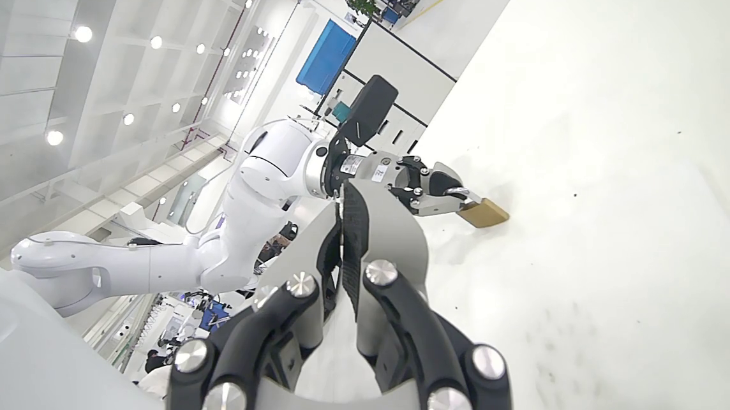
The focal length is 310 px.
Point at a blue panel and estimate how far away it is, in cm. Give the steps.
Location: (327, 55)
Endpoints: (310, 90), (344, 30)
Apparent size = √((344 - 310)² + (90 - 30)²) = 69 px
Real size ≈ 42.6 cm
Depth = focal length · real size / apparent size = 310 · 42.6 / 69 = 191.4 cm
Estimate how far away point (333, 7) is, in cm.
560.2
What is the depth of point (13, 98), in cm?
269.7
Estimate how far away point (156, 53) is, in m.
4.208
